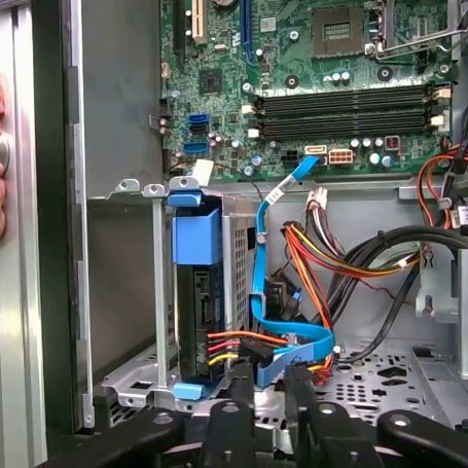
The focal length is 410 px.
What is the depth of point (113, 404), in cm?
23.5
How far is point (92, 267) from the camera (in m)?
0.275
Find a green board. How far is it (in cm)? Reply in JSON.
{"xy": [216, 64], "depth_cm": 36.6}
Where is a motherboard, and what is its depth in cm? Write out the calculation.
Position in the image: (285, 67)
Edge pixels: (162, 77), (452, 77)
Apparent size = 452 − 162 = 290 px
Real size ≈ 24.7 cm
Depth = focal length × real size ÷ apparent size = 410 × 24.7 ÷ 290 = 34.9 cm
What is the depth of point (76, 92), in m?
0.227
